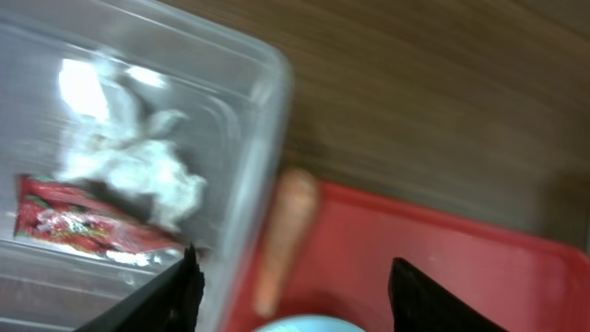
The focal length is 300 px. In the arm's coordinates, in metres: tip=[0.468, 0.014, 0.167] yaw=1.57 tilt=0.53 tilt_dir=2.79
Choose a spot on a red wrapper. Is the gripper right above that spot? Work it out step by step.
Red wrapper: at (64, 218)
Spot straight below the gripper: (255, 213)
Error right in the picture ≈ -0.143 m
Error up in the picture ≈ -0.001 m
Picture right, in the arm's axes = (cos(yaw), sin(yaw)) = (cos(1.57), sin(1.57)) = (0.001, 1.000)
Picture up, in the arm's axes = (-sin(yaw), cos(yaw)) = (-1.000, 0.001)
Move = error right × picture right + error up × picture up = -0.143 × (0.001, 1.000) + (-0.001) × (-1.000, 0.001) = (0.001, -0.143) m
Target = tip + move = (0.468, 0.014) + (0.001, -0.143) = (0.469, -0.129) m
Length of the move = √(0.001² + (-0.143)²) = 0.143 m
Lined up (within 0.02 m)? 0.143 ≥ 0.02, so no
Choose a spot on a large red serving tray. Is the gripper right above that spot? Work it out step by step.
Large red serving tray: at (514, 273)
Spot straight below the gripper: (255, 213)
Error right in the picture ≈ 0.282 m
Error up in the picture ≈ -0.070 m
Picture right, in the arm's axes = (cos(yaw), sin(yaw)) = (cos(1.57), sin(1.57)) = (0.001, 1.000)
Picture up, in the arm's axes = (-sin(yaw), cos(yaw)) = (-1.000, 0.001)
Move = error right × picture right + error up × picture up = 0.282 × (0.001, 1.000) + (-0.070) × (-1.000, 0.001) = (0.070, 0.282) m
Target = tip + move = (0.468, 0.014) + (0.070, 0.282) = (0.538, 0.296) m
Length of the move = √(0.070² + 0.282²) = 0.291 m
Lined up (within 0.02 m)? 0.291 ≥ 0.02, so no
